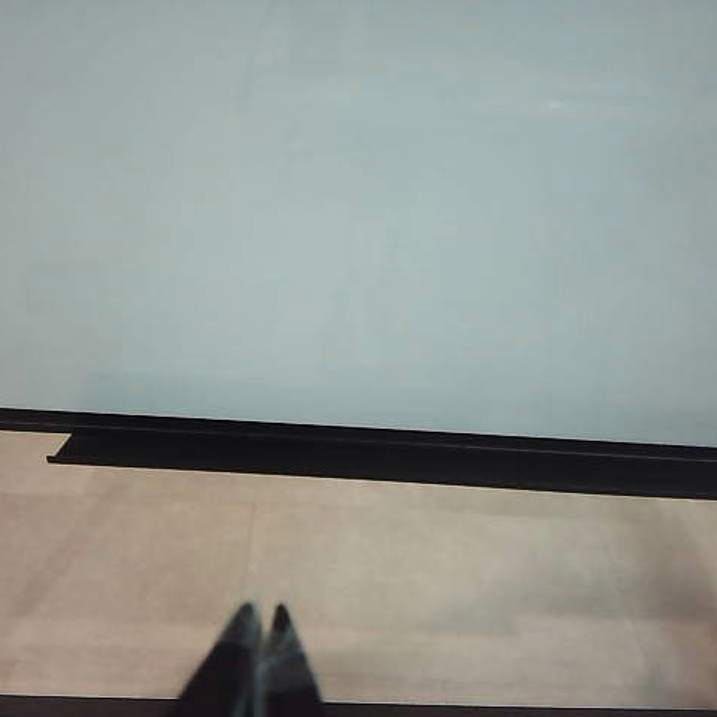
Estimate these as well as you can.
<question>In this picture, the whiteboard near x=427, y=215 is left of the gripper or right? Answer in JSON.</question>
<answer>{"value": "right"}</answer>
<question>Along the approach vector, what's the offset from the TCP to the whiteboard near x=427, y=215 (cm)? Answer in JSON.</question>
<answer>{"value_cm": 42.8}</answer>
